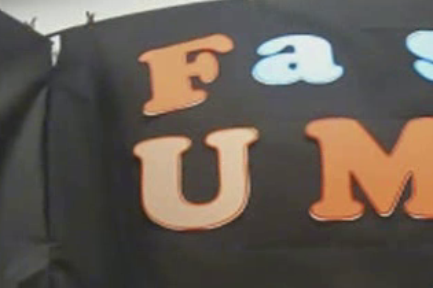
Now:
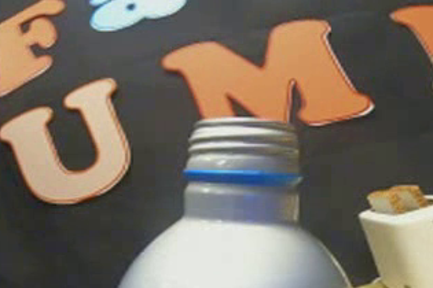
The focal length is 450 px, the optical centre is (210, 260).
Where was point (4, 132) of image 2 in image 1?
[139, 148]
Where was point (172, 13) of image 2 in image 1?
[327, 82]
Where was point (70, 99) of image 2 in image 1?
[212, 137]
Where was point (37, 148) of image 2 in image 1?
[164, 172]
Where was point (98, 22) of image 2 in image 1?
[259, 72]
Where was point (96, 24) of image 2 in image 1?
[257, 73]
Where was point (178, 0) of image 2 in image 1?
[335, 71]
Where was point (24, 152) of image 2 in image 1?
[150, 172]
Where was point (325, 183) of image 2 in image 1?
[405, 270]
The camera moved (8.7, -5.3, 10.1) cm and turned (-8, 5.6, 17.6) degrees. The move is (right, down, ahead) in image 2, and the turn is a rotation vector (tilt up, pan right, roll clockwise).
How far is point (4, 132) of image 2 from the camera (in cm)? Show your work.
In image 1: (139, 148)
Lens distortion: too large to triangulate
Depth by eye ≈ 104.1 cm
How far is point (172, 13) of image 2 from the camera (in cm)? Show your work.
In image 1: (327, 82)
Lens distortion: too large to triangulate
Depth by eye ≈ 87.5 cm
